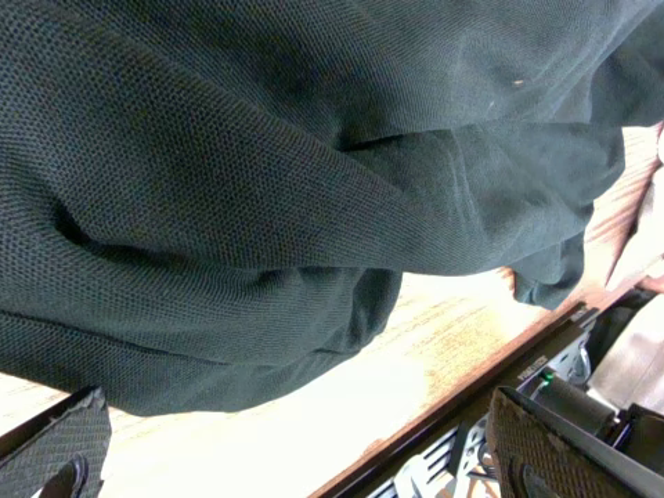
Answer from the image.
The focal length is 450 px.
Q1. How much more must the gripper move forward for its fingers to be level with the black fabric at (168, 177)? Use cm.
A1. 1.2 cm

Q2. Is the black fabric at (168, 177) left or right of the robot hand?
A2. Left

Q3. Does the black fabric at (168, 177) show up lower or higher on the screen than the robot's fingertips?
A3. Higher

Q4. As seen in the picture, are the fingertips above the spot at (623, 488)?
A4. Yes

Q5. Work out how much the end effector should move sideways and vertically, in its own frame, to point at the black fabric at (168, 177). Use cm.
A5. 2.4 cm to the left / 4.7 cm up

